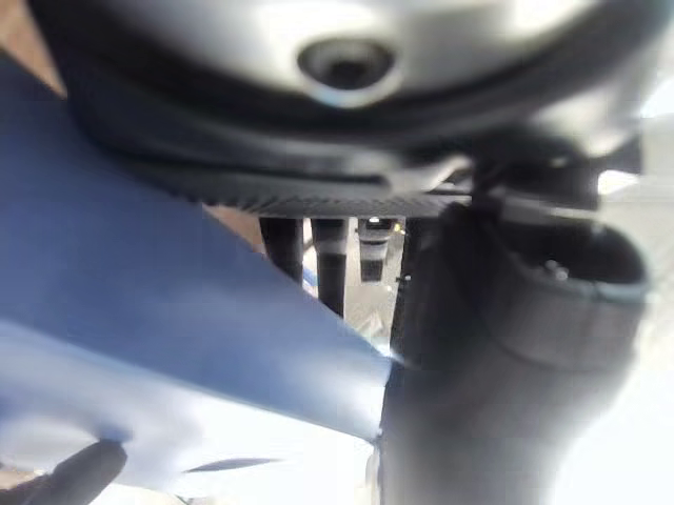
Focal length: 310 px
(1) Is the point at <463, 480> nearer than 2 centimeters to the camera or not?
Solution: no
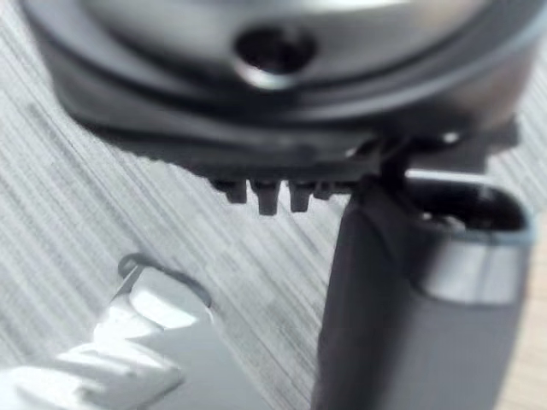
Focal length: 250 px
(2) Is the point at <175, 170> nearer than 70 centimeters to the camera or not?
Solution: yes
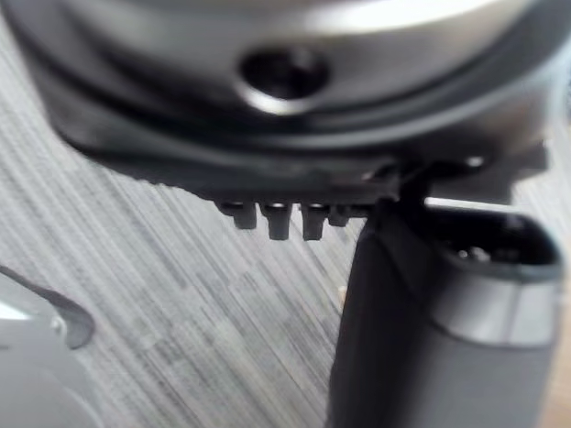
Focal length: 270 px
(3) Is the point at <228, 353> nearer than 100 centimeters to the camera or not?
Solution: yes
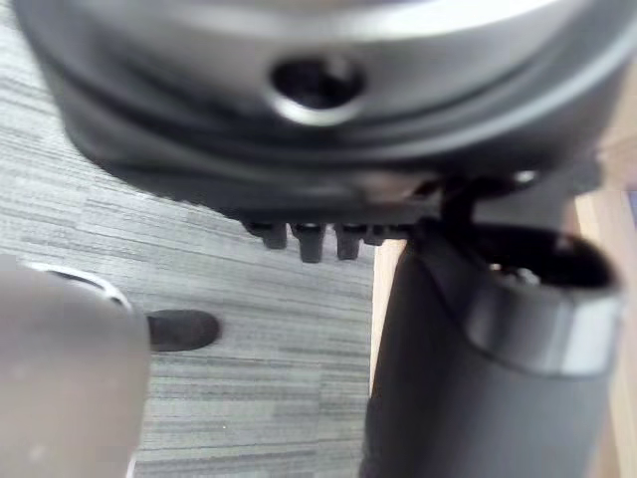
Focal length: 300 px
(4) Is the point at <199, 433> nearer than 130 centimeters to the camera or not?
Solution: yes
